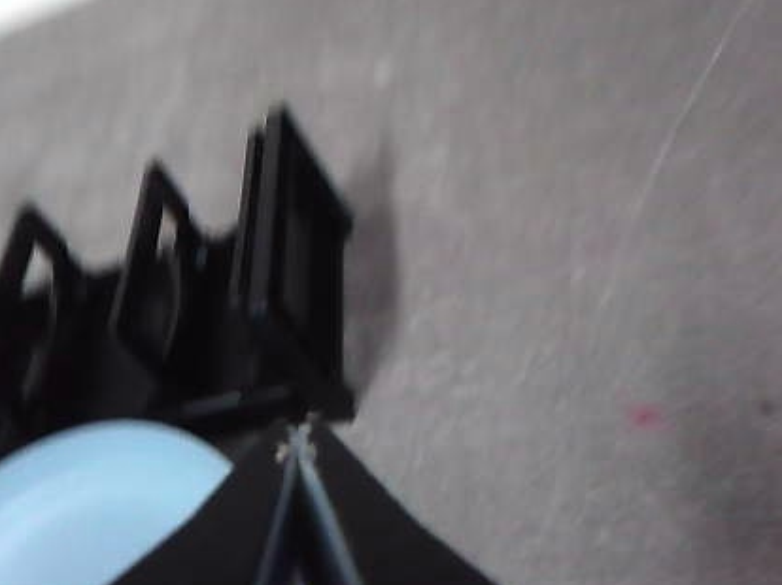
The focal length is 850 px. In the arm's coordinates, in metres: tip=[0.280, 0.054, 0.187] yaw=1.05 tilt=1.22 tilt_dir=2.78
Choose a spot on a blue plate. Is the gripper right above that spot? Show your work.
Blue plate: pixel (50, 525)
Going straight down, the gripper lands: below the picture
Gap right in the picture ≈ -0.173 m
Gap up in the picture ≈ 0.114 m
Picture right, in the arm's axes = (cos(yaw), sin(yaw)) = (cos(1.05), sin(1.05)) = (0.498, 0.867)
Picture up, in the arm's axes = (-sin(yaw), cos(yaw)) = (-0.867, 0.498)
Move = gap right × picture right + gap up × picture up = -0.173 × (0.498, 0.867) + 0.114 × (-0.867, 0.498) = (-0.185, -0.093) m
Goal = tip + move = (0.280, 0.054) + (-0.185, -0.093) = (0.095, -0.039) m
Distance to move = √((-0.185)² + (-0.093)²) = 0.207 m
Lined up (within 0.02 m)? 0.207 ≥ 0.02, so no
